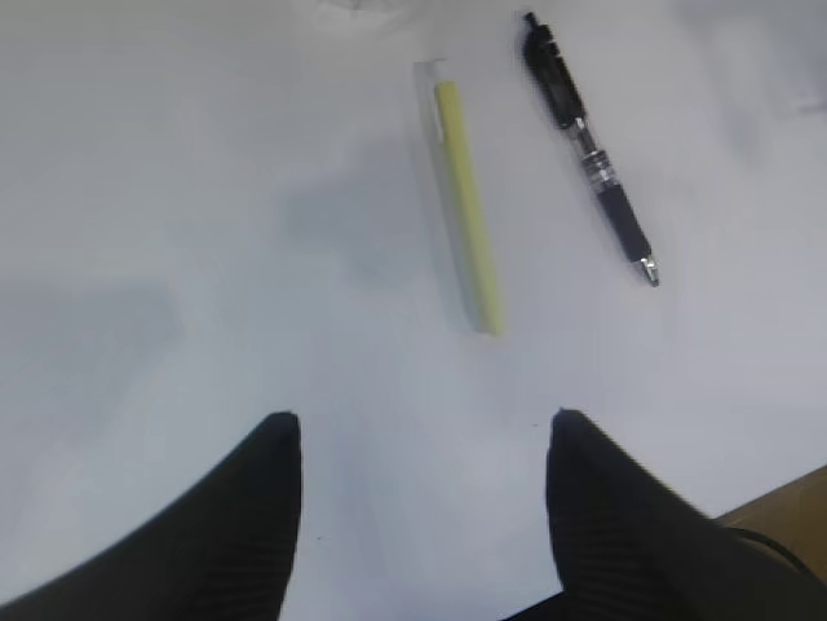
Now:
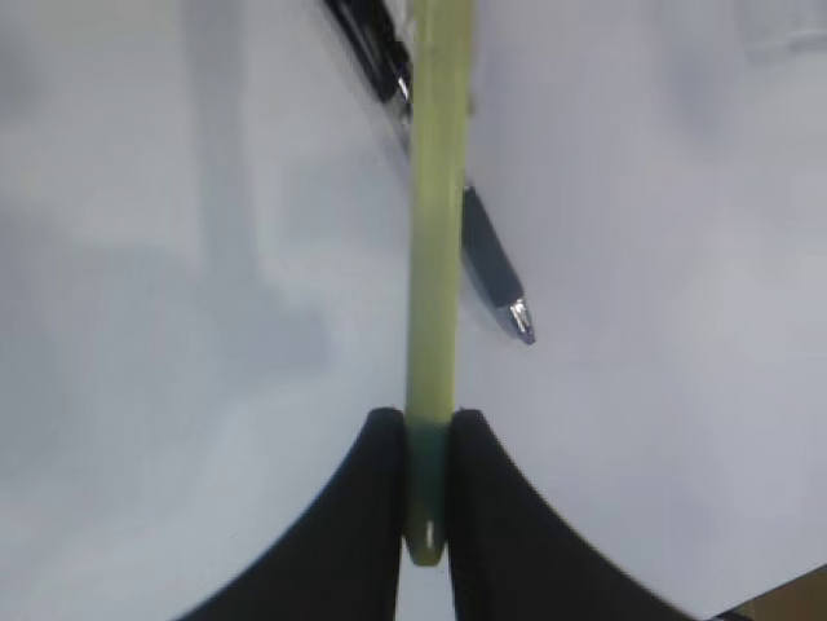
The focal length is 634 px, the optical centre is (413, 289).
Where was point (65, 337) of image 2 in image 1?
[371, 270]
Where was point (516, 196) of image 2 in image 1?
[642, 193]
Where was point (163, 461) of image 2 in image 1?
[428, 356]
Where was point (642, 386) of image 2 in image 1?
[724, 322]
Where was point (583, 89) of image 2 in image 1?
[680, 129]
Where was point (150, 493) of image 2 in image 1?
[419, 377]
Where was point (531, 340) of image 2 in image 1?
[656, 284]
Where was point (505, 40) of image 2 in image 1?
[633, 97]
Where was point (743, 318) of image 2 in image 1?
[783, 280]
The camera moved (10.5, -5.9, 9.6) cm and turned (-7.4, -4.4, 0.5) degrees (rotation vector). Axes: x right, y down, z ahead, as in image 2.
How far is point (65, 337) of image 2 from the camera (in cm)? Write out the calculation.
Same point in image 1: (371, 270)
Lens distortion: small
With the camera's turn undone = (371, 270) rotated by (7.4, 4.4, -0.5) degrees = (419, 188)
Parallax in x = 419 - 65 = 354 px
Pixels from centre = 419 - 413 = 6 px
Depth = (focal length * move right - pixels from centre * move ahead) / parallax = (634 * 10.5 - 6 * 9.6) / 354 = (6657 - 57.6) / 354 = 6599.4 / 354 = 18.6 cm
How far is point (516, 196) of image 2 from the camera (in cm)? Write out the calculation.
Same point in image 1: (642, 193)
Lens distortion: small
With the camera's turn undone = (642, 193) rotated by (7.4, 4.4, -0.5) degrees = (705, 100)
Parallax in x = 705 - 516 = 189 px
Pixels from centre = 705 - 413 = 292 px
Depth = (focal length * move right - pixels from centre * move ahead) / parallax = (634 * 10.5 - 292 * 9.6) / 189 = (6657 - 2803.2) / 189 = 3853.8 / 189 = 20.4 cm
